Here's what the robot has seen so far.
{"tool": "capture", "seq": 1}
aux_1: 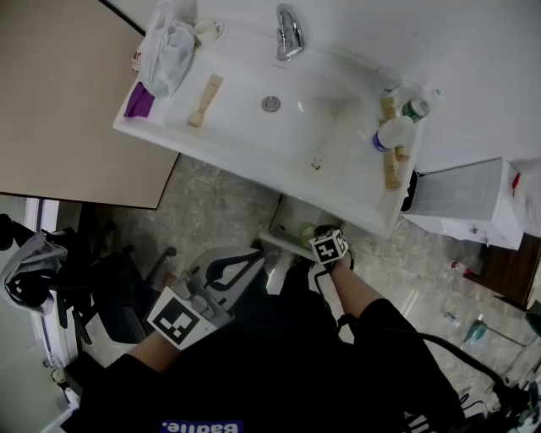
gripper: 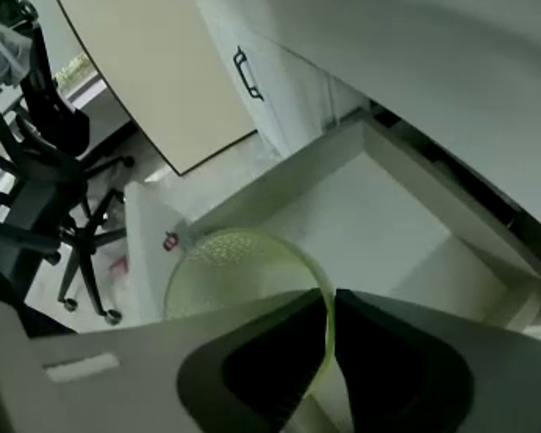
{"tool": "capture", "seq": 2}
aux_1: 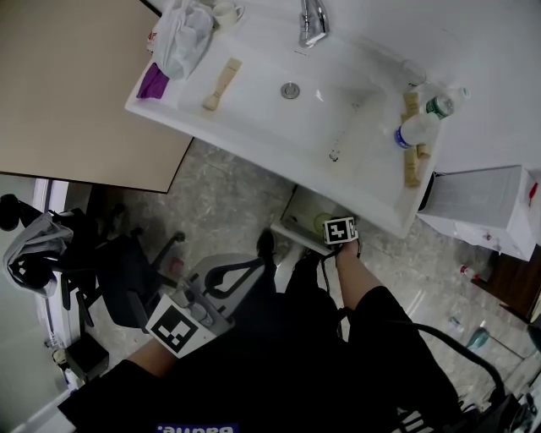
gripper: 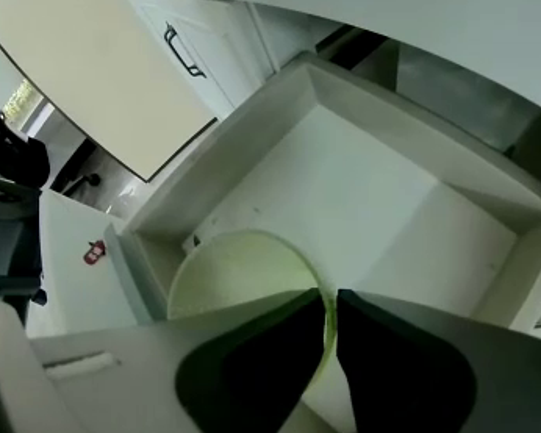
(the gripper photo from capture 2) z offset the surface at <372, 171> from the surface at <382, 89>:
1.6 inches.
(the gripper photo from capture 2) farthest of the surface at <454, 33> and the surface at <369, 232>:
The surface at <369, 232>.
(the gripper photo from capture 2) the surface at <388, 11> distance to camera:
2.5 inches.
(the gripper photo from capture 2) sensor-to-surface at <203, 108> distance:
42.6 inches.
